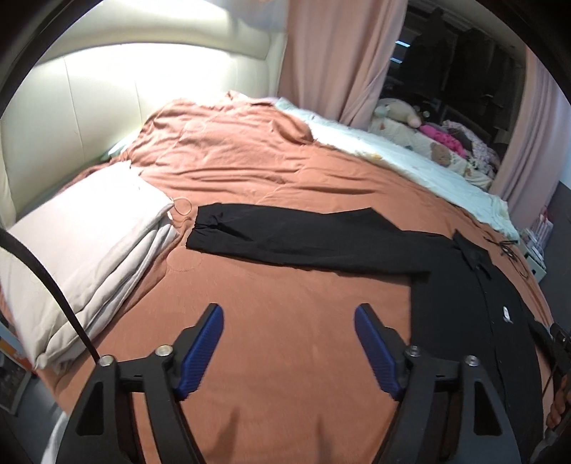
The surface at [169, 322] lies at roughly 211 mm from the camera.
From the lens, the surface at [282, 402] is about 174 mm away.
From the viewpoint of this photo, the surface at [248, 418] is 156 mm away.
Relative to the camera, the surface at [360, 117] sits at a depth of 1230 mm.
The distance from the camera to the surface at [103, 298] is 176 mm.
